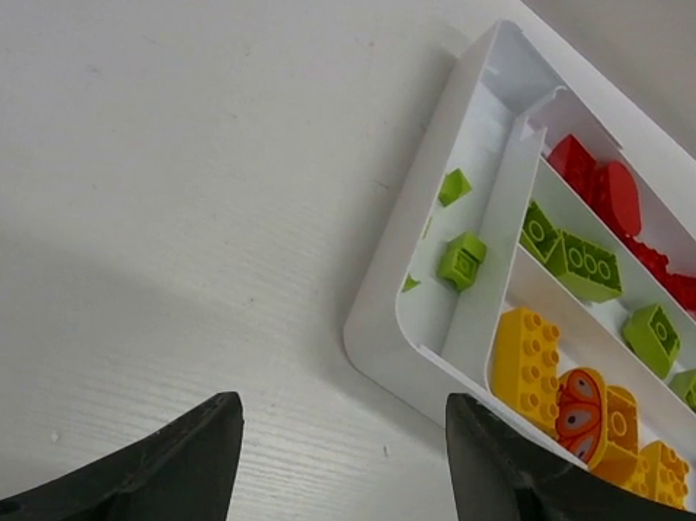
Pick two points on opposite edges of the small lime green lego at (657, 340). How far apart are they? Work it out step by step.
Actual span ≈ 4.2 cm
Endpoints: (632, 315), (674, 357)
Apparent span = √((674 - 632)² + (357 - 315)²) = 59 px
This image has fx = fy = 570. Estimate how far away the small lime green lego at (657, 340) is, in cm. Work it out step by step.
Depth = focal length × actual span / apparent span = 570 × 4.2 / 59 = 40.6 cm
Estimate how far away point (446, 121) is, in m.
0.332
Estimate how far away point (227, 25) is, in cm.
28.6
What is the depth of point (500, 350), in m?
0.322
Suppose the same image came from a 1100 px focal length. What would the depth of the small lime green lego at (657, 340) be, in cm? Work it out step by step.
Depth = focal length × actual span / apparent span = 1100 × 4.2 / 59 = 78.3 cm
